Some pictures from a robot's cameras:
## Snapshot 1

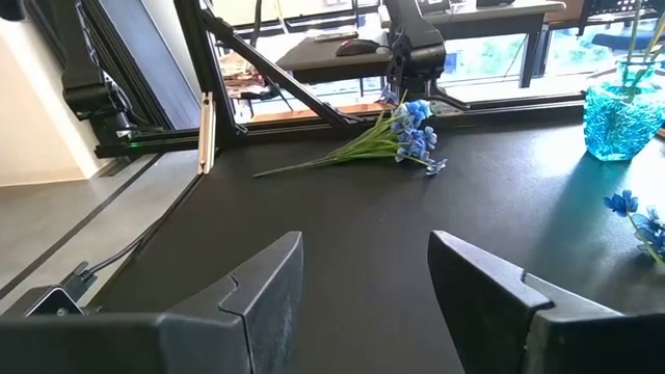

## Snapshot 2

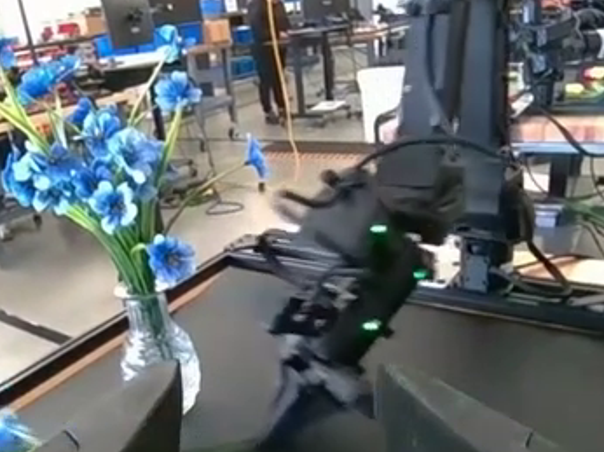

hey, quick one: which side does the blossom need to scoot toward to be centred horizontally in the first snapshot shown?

left

